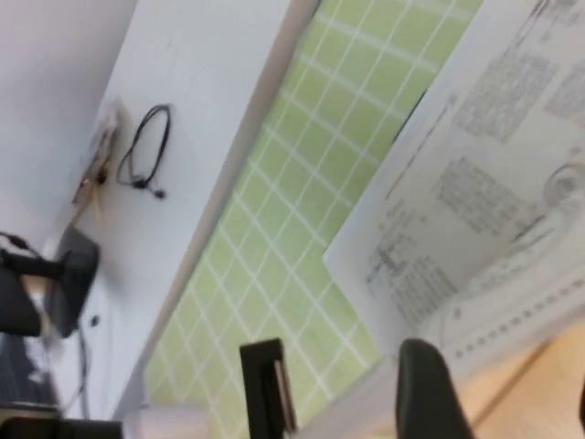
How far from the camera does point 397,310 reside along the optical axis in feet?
1.19

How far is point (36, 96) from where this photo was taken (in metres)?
1.16

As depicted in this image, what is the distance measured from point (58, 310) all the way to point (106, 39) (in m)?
0.59

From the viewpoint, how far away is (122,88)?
102.1 cm

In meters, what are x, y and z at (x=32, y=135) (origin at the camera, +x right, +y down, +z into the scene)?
(-0.550, -0.204, 1.189)

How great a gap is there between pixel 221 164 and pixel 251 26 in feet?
0.58

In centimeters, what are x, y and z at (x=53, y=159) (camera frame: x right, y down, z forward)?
(-52.2, -15.8, 122.6)

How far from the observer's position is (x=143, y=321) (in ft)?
2.28

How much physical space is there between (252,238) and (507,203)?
28.4 centimetres

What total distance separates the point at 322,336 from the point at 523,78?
0.746 feet

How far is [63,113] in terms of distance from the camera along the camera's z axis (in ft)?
3.91

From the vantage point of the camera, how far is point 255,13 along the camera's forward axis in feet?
2.25

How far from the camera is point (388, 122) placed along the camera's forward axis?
44.4 cm

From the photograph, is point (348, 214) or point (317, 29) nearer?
point (348, 214)

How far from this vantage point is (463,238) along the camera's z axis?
334mm

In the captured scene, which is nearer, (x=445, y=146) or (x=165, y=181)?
(x=445, y=146)

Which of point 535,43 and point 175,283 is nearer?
point 535,43

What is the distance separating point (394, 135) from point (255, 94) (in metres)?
0.26

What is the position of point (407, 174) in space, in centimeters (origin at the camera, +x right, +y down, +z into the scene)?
(8.3, -4.1, 39.8)

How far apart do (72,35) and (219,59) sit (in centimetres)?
57.2

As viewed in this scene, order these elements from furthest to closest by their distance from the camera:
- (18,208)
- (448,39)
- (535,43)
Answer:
(18,208), (448,39), (535,43)

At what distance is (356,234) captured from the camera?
427 mm

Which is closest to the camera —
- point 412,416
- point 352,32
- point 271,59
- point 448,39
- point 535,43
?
point 412,416
